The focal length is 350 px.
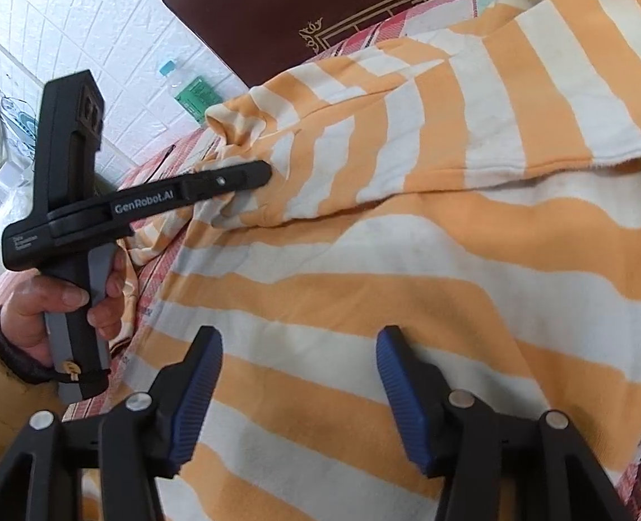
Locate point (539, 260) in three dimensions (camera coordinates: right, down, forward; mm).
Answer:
(72, 1, 97)

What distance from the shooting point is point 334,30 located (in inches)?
14.58

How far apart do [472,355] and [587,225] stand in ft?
0.18

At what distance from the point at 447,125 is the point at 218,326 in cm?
15.8

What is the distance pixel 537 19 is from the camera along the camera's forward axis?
116 mm

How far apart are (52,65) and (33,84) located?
21.3cm

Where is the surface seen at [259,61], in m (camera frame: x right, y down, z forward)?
(-0.089, -0.303, 0.460)

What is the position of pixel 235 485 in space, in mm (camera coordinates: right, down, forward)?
(-32, 90, 114)

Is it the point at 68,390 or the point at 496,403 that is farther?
the point at 68,390

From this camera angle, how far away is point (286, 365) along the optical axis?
0.13 metres

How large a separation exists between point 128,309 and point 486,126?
33.2 centimetres

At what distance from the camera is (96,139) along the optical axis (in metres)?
0.19

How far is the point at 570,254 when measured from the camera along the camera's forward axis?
0.286 feet

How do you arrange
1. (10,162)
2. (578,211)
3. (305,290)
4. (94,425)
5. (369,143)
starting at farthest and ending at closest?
(10,162) > (369,143) > (305,290) > (578,211) > (94,425)

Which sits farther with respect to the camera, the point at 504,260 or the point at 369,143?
the point at 369,143

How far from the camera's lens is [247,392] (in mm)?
140

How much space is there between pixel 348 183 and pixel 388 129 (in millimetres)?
39

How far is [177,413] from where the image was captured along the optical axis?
0.244 ft

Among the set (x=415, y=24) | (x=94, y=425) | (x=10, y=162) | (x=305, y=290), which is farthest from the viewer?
(x=10, y=162)

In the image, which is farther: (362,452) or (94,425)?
(362,452)

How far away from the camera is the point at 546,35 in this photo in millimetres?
114

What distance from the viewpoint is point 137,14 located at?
43.3 cm

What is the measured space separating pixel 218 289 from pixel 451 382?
0.504 feet
